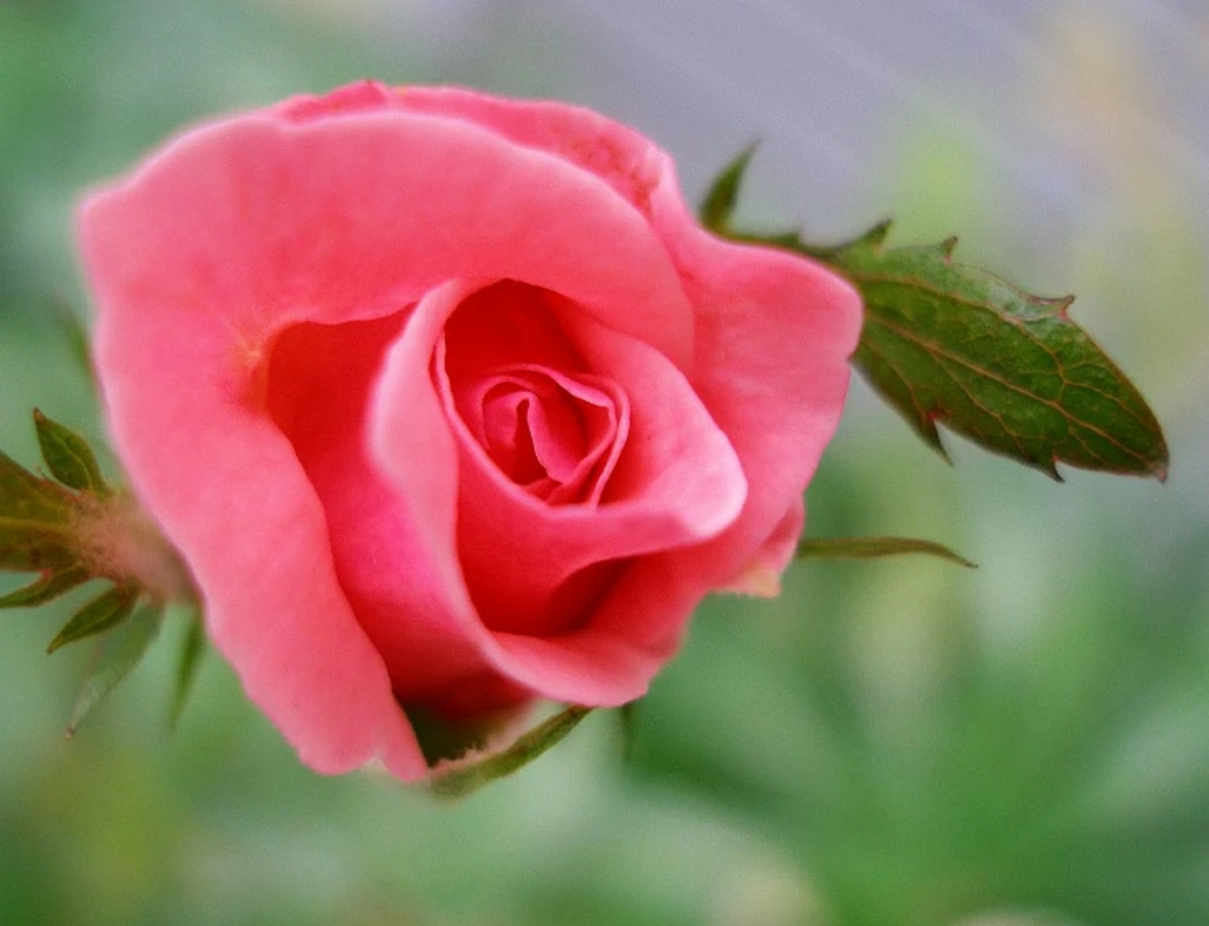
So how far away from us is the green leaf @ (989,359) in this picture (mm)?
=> ~162 mm
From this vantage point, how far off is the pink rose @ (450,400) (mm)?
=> ~134 mm
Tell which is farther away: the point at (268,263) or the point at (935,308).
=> The point at (935,308)
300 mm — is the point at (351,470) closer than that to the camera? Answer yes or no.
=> Yes
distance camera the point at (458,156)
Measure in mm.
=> ~129 mm
